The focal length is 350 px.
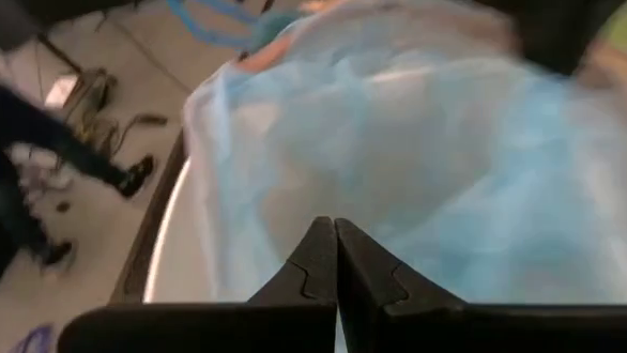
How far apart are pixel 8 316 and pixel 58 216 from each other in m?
0.57

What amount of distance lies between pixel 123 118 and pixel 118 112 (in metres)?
0.10

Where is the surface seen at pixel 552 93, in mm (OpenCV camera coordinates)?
(129, -45, 189)

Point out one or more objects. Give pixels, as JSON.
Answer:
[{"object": "blue bag", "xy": [421, 141]}]

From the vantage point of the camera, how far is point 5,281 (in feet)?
6.23

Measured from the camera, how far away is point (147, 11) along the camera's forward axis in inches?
127.08

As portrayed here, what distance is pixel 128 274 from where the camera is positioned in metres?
0.84

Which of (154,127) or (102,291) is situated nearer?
(102,291)

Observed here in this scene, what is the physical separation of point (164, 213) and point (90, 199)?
1461mm

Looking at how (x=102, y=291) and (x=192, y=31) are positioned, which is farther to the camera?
(x=192, y=31)

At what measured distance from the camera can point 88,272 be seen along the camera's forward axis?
172.6cm

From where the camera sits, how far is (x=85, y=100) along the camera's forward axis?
2.53 metres

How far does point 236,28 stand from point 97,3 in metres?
1.64

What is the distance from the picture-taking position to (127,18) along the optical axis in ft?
10.73

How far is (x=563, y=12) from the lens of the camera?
17.1 centimetres

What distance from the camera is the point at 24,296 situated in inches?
70.49

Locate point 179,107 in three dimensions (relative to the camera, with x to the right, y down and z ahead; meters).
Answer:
(-0.869, -0.446, 2.213)

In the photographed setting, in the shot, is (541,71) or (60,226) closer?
(541,71)
